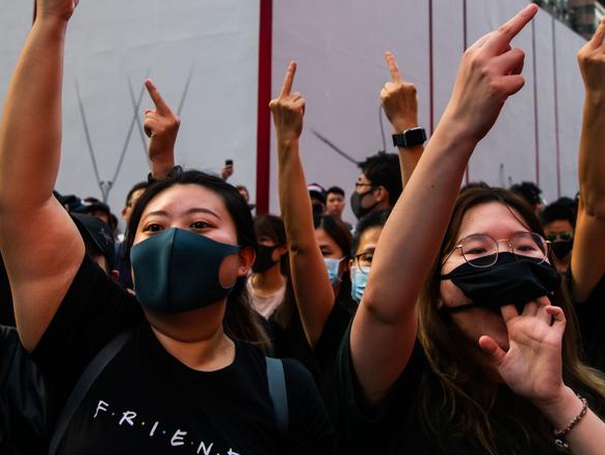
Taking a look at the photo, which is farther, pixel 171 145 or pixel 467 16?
pixel 467 16

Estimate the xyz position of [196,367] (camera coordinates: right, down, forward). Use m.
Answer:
(-0.23, 0.30, 1.40)

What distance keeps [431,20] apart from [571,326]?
8573 millimetres

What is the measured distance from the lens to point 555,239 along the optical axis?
3552mm

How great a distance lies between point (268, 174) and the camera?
21.7ft

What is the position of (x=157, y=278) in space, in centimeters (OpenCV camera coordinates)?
(-32, 11, 139)

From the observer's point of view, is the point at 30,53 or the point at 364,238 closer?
the point at 30,53

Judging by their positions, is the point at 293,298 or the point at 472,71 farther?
the point at 293,298

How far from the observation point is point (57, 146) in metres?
1.26

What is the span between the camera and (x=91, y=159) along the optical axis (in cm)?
778

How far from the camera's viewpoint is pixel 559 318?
4.15ft

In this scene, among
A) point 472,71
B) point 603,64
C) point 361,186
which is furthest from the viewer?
point 361,186

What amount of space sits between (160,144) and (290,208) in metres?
0.53

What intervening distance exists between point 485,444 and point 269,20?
604 centimetres

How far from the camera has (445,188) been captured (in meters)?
1.17

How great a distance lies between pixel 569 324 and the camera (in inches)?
64.3

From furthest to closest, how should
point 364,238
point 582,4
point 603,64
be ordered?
point 582,4, point 364,238, point 603,64

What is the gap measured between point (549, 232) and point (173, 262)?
9.15 ft

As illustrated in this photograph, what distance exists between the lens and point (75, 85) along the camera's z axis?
26.5 feet

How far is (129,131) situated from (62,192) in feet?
4.45

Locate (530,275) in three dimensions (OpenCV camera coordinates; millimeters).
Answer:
(465, 97, 1302)

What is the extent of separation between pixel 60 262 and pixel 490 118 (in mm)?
865

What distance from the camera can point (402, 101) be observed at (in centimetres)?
215
